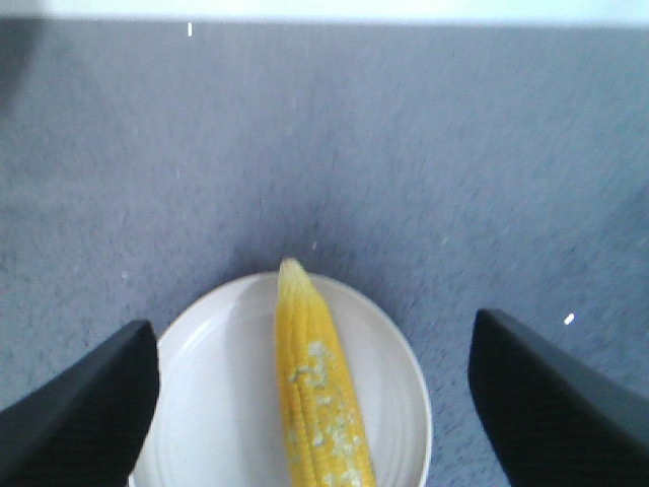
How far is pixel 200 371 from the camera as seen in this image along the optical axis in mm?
353

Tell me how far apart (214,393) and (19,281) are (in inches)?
7.23

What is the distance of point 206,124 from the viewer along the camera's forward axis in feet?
1.59

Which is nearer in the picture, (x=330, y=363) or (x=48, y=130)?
(x=330, y=363)

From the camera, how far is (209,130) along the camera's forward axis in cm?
48.0

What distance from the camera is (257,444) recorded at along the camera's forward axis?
33.5 cm

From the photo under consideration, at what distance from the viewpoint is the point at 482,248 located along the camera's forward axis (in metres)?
0.42

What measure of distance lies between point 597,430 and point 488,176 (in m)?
0.40

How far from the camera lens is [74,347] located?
1.213ft

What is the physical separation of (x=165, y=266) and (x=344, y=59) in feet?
0.94

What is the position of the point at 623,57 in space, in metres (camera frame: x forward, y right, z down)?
(0.534, 0.324, -0.178)

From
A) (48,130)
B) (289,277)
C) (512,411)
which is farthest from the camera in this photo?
(48,130)

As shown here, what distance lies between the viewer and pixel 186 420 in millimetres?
337

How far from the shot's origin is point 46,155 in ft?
1.51

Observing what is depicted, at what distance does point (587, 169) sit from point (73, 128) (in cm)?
47.8

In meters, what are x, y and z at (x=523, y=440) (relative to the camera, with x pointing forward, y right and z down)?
(0.093, 0.038, 0.039)

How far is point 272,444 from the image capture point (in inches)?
13.20

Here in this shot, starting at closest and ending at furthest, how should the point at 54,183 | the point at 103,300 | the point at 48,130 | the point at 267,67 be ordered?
the point at 103,300, the point at 54,183, the point at 48,130, the point at 267,67

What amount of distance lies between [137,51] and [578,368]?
1.792ft

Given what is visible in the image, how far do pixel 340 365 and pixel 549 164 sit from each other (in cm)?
28.1

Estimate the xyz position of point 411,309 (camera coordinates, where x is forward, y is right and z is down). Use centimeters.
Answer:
(38.9, 7.4, 6.6)

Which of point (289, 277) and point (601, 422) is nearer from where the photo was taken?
point (601, 422)

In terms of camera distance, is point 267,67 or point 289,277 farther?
point 267,67
